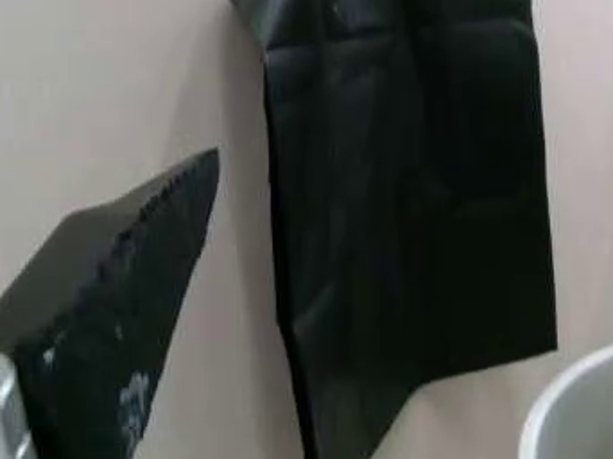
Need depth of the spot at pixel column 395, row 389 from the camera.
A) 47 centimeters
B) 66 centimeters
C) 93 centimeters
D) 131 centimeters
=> A) 47 centimeters
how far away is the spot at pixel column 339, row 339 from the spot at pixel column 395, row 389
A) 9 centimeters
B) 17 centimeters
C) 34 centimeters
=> A) 9 centimeters
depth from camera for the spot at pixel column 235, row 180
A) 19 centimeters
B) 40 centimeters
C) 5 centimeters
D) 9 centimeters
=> B) 40 centimeters
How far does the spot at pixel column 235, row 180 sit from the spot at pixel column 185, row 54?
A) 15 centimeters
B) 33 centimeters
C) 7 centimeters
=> C) 7 centimeters
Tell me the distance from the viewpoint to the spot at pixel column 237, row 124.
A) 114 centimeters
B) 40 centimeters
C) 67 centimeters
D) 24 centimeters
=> B) 40 centimeters
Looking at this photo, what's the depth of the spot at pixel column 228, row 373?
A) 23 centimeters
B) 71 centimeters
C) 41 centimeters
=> C) 41 centimeters
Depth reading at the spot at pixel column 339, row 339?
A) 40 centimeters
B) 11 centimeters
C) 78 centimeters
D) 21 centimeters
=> A) 40 centimeters
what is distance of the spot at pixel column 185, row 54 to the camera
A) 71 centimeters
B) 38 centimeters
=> B) 38 centimeters
